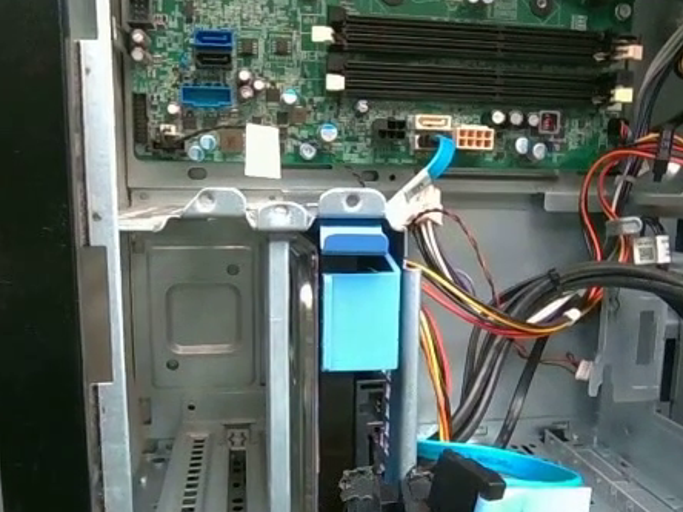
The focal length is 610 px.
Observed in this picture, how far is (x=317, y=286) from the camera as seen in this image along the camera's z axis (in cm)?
16.4

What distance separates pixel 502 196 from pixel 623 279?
8.4 cm

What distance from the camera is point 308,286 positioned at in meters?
0.168

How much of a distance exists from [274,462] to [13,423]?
0.215 ft

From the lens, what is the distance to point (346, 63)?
28.3 centimetres

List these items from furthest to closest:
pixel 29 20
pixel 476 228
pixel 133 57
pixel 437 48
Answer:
pixel 476 228 → pixel 437 48 → pixel 133 57 → pixel 29 20

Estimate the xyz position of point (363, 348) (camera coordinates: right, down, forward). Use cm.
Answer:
(0.6, 2.5, 16.1)

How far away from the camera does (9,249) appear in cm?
12.8

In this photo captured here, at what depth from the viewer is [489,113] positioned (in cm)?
29.9

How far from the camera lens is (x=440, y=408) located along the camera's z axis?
0.256 m

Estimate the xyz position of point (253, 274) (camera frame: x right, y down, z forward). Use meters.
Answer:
(-0.045, 0.010, 0.308)

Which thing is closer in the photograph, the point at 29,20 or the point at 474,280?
the point at 29,20

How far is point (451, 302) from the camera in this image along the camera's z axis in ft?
0.859

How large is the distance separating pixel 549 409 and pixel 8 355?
29.3 cm

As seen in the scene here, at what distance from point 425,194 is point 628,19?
13.6cm

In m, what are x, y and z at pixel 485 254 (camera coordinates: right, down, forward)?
(0.077, -0.001, 0.326)

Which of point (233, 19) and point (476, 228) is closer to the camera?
point (233, 19)

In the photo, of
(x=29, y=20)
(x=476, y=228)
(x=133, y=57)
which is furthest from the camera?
(x=476, y=228)

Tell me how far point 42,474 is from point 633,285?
229 mm

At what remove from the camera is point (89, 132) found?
134 millimetres

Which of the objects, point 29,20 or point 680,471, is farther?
point 680,471

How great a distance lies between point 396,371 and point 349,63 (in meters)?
0.166

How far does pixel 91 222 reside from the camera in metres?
0.136
